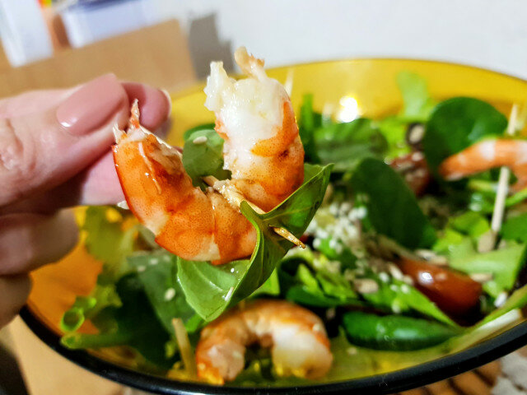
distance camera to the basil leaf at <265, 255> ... 17 centimetres
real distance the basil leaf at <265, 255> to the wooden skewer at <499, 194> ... 11 centimetres
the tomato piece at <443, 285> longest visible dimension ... 3 centimetres
